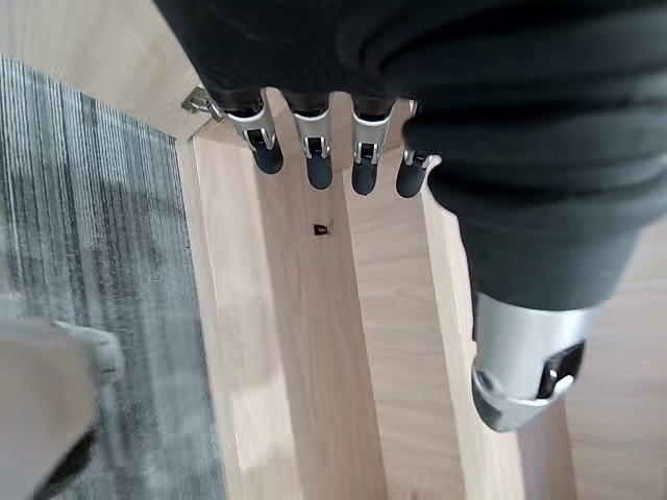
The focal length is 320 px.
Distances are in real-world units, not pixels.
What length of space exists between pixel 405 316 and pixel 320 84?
594mm

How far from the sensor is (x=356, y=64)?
0.205 feet

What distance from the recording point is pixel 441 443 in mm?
600

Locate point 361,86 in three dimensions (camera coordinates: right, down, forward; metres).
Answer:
(0.004, -0.040, 0.072)

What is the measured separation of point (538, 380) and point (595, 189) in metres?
0.048

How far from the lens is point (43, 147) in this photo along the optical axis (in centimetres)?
43.5

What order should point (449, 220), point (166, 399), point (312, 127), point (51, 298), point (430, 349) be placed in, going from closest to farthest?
1. point (312, 127)
2. point (449, 220)
3. point (51, 298)
4. point (166, 399)
5. point (430, 349)

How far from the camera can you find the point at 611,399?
48.1 centimetres

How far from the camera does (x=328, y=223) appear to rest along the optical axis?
68.9cm

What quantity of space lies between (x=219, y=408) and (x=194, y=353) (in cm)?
10.1

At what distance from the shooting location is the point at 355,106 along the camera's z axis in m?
0.128

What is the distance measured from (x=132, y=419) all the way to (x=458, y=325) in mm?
482

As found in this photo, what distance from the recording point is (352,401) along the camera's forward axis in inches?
26.66

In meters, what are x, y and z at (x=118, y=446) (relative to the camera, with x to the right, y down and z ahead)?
(-0.313, 0.250, 0.459)

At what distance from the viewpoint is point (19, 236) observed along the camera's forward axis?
0.408m

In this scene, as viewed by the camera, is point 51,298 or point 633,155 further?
point 51,298

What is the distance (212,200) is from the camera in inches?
20.84

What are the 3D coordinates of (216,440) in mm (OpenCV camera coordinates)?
(-212, 291, 555)

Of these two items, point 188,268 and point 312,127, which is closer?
point 312,127

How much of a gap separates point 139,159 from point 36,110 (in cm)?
12.8

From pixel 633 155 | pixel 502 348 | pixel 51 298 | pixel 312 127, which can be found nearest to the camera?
pixel 633 155

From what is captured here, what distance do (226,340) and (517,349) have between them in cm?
50.9

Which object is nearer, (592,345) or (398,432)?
(592,345)
